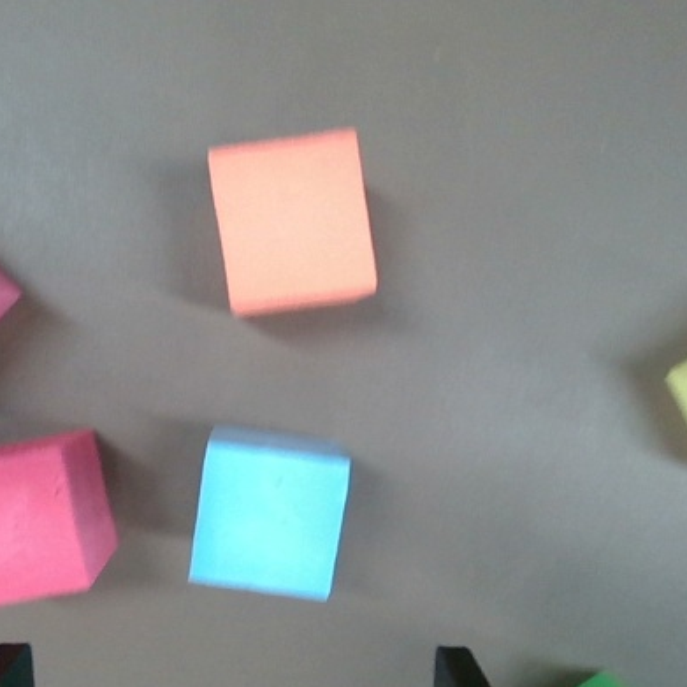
With y measured upward from the image's bottom edge, which of the light blue block seen at (273, 489) or the orange block seen at (289, 195) comes first when sorting by y descending?
1. the light blue block 2. the orange block
2.
After mirroring the image left-to-right, which would appear higher, the orange block seen at (289, 195) or the light blue block seen at (273, 489)?
1. the light blue block 2. the orange block
2.
